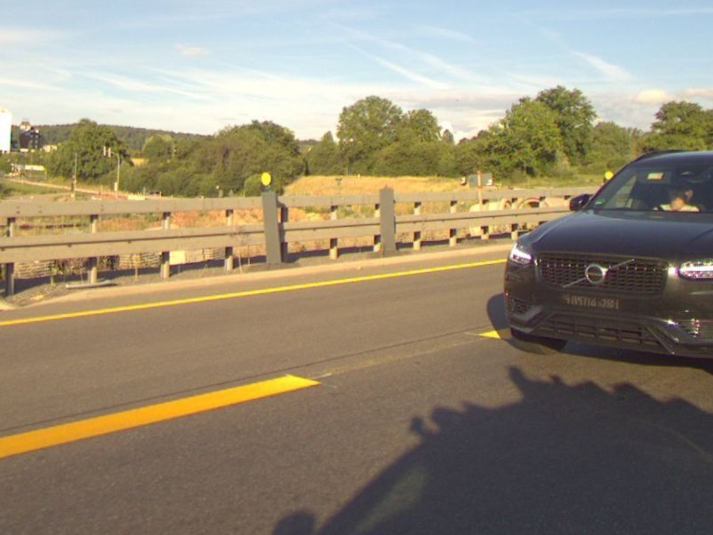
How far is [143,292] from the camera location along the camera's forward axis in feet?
36.2

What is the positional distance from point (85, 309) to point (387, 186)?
7808 millimetres

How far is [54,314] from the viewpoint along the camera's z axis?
905 cm

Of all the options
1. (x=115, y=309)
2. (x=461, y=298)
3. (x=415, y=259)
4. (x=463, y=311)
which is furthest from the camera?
(x=415, y=259)

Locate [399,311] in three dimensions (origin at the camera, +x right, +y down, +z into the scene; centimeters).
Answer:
(43, 45, 1004)

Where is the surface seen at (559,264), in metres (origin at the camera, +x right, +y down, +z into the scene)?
(1.54, -0.05, 7.50)

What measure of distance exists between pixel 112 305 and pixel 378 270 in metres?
5.24

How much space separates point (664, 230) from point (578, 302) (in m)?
0.79

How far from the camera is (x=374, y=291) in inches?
458

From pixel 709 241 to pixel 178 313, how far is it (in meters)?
5.04

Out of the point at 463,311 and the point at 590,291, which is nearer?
the point at 590,291

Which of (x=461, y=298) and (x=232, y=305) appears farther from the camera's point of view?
(x=461, y=298)

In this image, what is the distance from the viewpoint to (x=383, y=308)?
10.2 m

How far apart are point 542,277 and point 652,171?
2.10 m

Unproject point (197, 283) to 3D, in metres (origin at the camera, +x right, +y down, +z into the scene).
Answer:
(-2.16, 0.24, 11.93)

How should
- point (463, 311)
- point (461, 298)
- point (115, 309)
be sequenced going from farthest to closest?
point (461, 298), point (463, 311), point (115, 309)

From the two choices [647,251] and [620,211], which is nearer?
[647,251]

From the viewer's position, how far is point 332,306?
10154 millimetres

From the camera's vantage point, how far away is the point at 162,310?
9.48 meters

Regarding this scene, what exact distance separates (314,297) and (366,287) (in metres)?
1.10

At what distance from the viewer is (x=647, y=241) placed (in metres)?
7.01

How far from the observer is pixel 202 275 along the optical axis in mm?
12025

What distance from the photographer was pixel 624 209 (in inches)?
313
